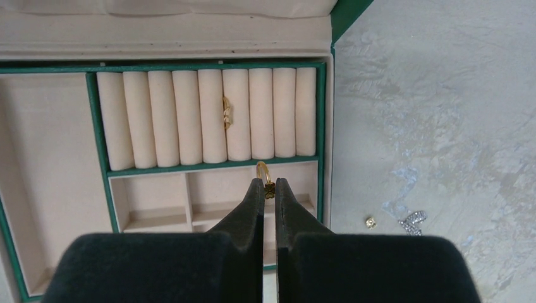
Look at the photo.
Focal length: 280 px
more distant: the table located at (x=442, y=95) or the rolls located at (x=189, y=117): The table.
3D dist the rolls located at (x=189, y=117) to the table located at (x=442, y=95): 9.5 inches.
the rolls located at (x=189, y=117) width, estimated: 0.6 inches.
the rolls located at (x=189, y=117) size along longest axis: 2.4 inches.
